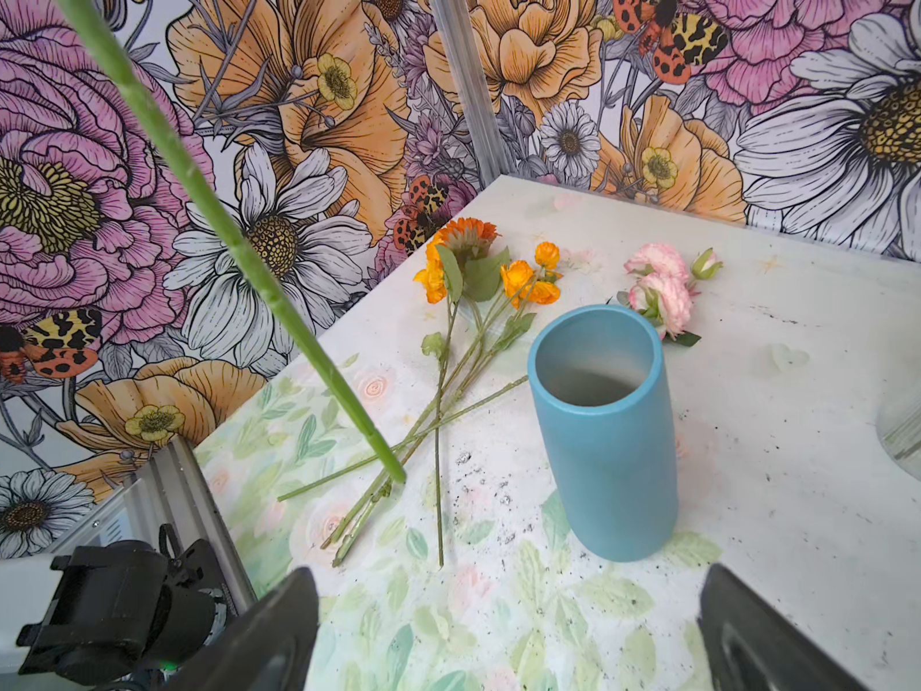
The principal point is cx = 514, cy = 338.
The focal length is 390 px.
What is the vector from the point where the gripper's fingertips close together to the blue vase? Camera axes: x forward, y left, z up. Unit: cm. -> (14.7, -5.7, 5.3)
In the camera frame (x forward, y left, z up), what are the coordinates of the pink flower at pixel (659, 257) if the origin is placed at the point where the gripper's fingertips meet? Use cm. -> (36.7, -18.1, 17.1)
